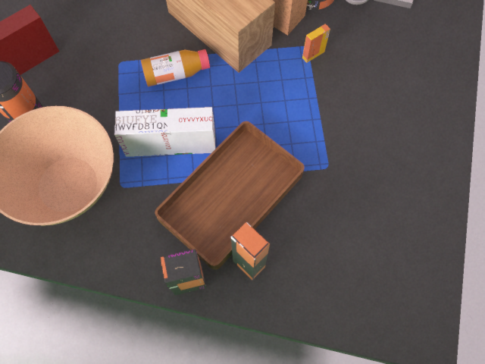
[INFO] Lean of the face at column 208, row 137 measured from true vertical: 0 deg
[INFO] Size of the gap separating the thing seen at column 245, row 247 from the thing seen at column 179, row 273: 4 centimeters
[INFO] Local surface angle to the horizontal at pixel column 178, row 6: 90 deg
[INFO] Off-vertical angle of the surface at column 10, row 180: 28 deg
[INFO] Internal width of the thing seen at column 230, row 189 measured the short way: 11 centimeters
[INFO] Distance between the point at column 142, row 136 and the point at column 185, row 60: 16 centimeters
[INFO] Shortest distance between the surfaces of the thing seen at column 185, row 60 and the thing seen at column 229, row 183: 12 centimeters
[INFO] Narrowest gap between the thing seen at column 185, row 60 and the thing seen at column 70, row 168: 12 centimeters
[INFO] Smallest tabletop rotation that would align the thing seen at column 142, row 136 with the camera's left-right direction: 3 deg
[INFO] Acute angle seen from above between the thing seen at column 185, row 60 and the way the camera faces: 75 deg
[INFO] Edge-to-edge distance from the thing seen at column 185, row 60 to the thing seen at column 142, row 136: 8 centimeters
